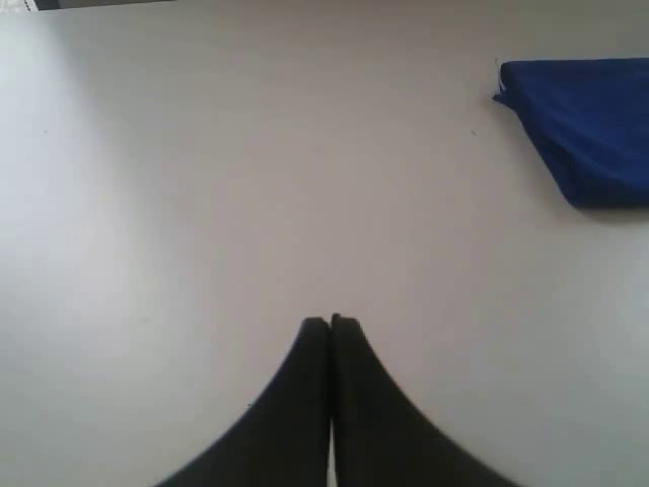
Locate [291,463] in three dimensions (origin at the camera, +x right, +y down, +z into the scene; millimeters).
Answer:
(-4, 30, 63)

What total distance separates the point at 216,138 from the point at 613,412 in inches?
12.63

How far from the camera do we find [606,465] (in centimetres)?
20.8

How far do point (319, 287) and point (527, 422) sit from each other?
12.3 centimetres

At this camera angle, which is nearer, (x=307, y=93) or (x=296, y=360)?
(x=296, y=360)

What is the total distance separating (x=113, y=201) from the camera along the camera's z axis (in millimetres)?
350

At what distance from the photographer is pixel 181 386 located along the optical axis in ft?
0.80

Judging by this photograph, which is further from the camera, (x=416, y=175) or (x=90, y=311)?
(x=416, y=175)

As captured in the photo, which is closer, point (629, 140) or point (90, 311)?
point (90, 311)

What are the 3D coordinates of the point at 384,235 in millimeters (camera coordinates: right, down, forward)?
(39, 9, 315)

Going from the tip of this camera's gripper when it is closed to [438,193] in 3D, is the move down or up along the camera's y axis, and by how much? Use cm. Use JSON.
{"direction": "up", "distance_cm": 5.1}

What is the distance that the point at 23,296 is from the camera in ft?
0.94

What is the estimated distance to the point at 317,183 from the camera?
359mm

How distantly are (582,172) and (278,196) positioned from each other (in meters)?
0.20

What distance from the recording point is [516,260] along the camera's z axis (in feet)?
0.97

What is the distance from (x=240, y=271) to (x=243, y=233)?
0.106 ft

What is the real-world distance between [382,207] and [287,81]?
0.20 meters

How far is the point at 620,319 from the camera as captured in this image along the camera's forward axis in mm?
262

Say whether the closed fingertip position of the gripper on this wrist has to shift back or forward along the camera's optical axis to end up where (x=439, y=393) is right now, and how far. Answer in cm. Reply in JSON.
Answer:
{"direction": "forward", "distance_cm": 11.5}

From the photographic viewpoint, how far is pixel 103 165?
382mm

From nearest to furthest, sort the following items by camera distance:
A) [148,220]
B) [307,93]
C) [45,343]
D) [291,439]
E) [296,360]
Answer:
[291,439], [296,360], [45,343], [148,220], [307,93]

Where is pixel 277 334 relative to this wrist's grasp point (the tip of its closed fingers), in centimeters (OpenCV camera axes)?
(-2.5, 2.8, 14.3)

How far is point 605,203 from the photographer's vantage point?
0.32 meters

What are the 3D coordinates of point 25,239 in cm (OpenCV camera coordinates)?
(-19.0, 1.2, 32.3)

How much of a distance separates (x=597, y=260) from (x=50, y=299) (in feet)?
1.03

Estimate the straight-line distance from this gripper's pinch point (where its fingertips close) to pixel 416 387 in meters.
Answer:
0.13

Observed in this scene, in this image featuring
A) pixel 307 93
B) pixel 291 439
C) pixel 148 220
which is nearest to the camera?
pixel 291 439
